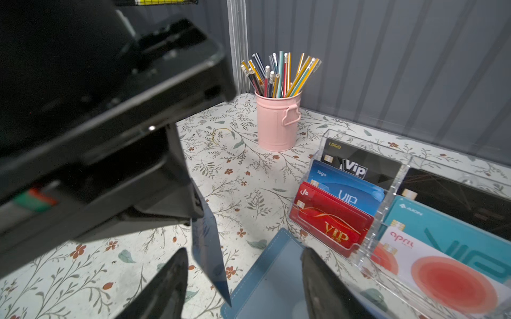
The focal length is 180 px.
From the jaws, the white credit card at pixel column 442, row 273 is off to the right as seen in the photo.
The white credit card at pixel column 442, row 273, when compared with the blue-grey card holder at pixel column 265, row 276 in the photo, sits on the right.
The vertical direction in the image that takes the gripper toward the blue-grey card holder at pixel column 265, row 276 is down.
